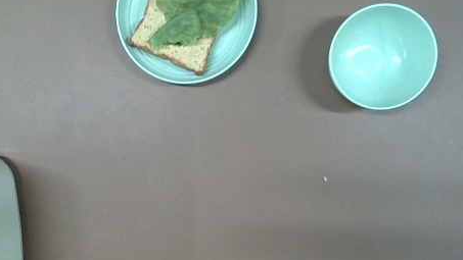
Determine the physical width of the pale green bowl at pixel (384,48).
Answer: The pale green bowl at pixel (384,48) has a width of 132 millimetres.
